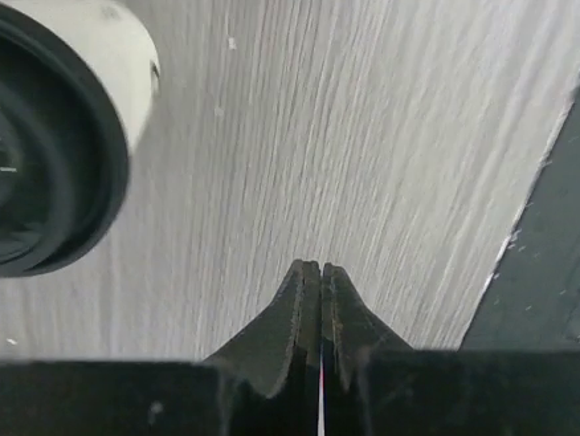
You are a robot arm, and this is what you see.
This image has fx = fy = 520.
Input: what depth is pixel (393,285) at
A: 12 cm B: 20 cm C: 32 cm
Output: C: 32 cm
Input: How far away does pixel (478,149) sit from the point where this was shot?
A: 56 cm B: 13 cm C: 27 cm
Output: C: 27 cm
Input: Looking at this photo, what's the depth of pixel (477,167)?
A: 28 cm B: 14 cm C: 7 cm
Output: A: 28 cm
Input: Distance from camera: which is greater, pixel (138,104) or pixel (290,292)?
A: pixel (290,292) B: pixel (138,104)
Output: B: pixel (138,104)
Input: Where along the depth axis is pixel (502,223), counting from the camera?
A: 29 cm B: 15 cm
Output: A: 29 cm
Input: Tell me how far it is between pixel (477,167) and pixel (579,15).
A: 9 cm B: 3 cm C: 5 cm D: 16 cm
Output: A: 9 cm
Input: Tell me the distance between the camera and pixel (579,15).
A: 12 cm B: 7 cm C: 4 cm D: 23 cm
Output: D: 23 cm
